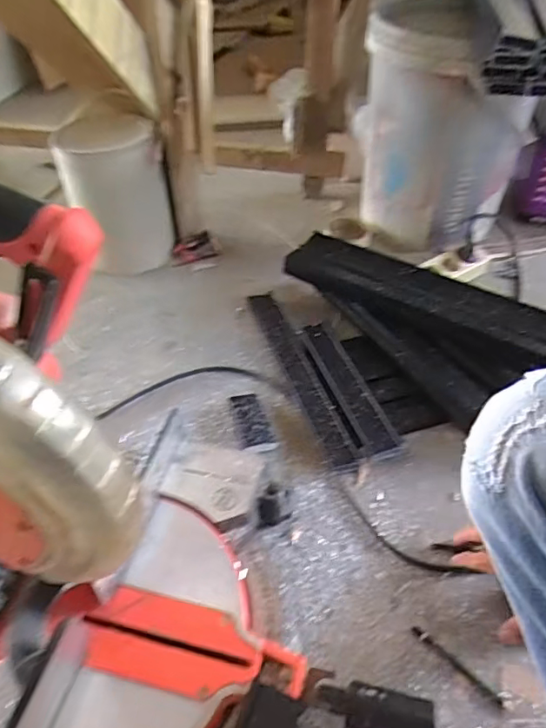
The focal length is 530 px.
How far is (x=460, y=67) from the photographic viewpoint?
0.769 metres

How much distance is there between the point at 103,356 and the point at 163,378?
112 mm

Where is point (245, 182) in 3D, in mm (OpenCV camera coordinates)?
(-59, -395, 1154)

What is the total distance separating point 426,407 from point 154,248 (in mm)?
572

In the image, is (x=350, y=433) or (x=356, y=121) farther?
(x=356, y=121)

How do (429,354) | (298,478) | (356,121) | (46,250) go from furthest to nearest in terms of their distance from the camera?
(356,121), (429,354), (298,478), (46,250)

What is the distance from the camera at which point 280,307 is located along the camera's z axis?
0.921 m

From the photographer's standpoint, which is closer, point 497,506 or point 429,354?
point 497,506

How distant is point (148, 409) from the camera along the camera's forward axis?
76.6cm

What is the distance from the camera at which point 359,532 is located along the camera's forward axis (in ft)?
2.066

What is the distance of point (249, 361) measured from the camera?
83.0 cm

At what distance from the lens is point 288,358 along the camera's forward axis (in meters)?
0.810

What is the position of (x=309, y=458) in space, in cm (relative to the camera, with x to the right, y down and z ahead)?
(4.9, 12.4, 70.0)

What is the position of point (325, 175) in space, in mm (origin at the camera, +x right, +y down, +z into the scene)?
(111, -400, 1126)

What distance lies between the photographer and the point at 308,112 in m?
1.000

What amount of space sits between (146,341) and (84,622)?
18.37 inches

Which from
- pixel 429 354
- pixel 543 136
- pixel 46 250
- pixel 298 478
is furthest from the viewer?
pixel 543 136

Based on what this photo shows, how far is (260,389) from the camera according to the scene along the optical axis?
0.794 meters

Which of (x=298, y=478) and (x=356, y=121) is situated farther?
(x=356, y=121)

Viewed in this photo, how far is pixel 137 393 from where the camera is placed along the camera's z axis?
788mm

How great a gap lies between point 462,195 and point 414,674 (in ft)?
2.491

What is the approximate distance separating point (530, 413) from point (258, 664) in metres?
0.335

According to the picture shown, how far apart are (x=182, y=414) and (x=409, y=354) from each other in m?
0.337
